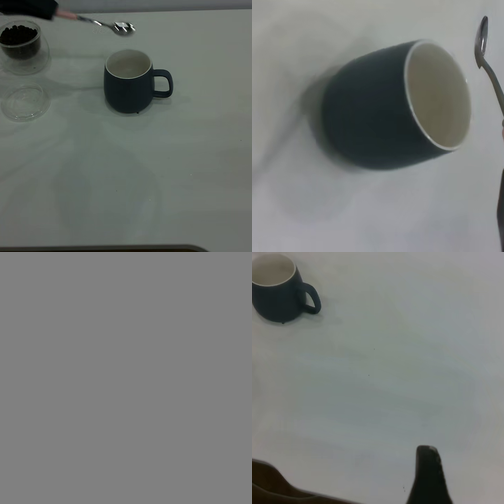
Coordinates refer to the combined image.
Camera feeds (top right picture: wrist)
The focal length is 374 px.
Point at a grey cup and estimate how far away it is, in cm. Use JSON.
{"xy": [376, 108], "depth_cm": 25.5}
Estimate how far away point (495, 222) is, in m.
0.470
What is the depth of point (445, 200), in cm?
40.2
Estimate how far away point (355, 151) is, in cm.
28.3
